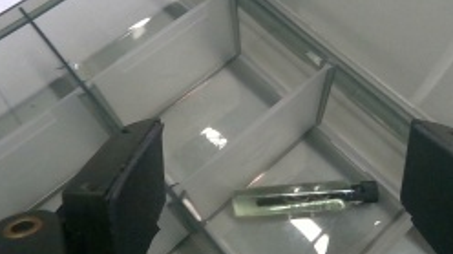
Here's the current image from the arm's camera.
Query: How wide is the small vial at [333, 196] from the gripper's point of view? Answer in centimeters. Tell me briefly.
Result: The span of the small vial at [333, 196] from edge to edge is 1.1 cm.
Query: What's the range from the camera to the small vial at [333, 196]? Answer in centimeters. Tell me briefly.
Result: Relative to the camera, the small vial at [333, 196] sits at a depth of 14.5 cm.
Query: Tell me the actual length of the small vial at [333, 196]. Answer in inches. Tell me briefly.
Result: Along its longest axis, the small vial at [333, 196] measures 2.0 in.
